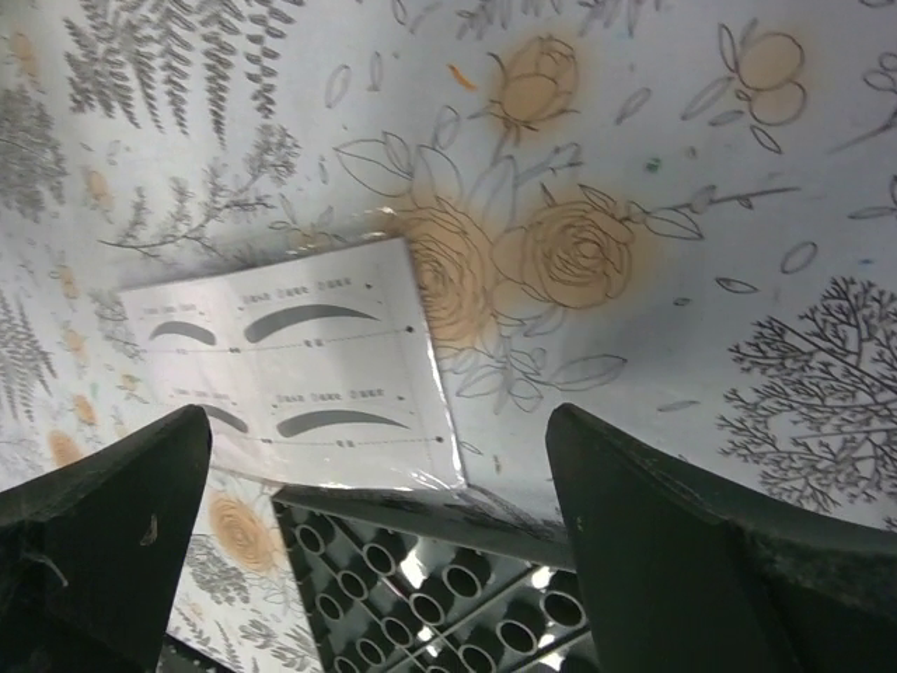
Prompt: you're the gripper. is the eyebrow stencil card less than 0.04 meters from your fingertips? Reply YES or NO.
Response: NO.

